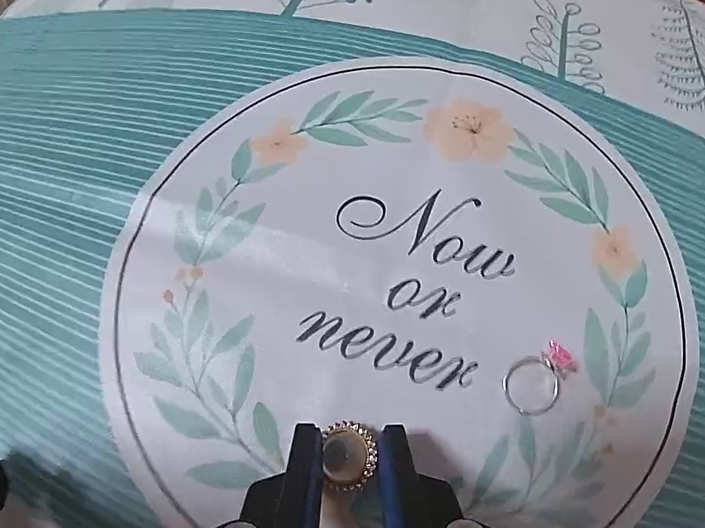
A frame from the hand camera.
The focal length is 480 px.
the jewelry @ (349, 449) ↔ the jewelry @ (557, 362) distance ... 6.7 cm.
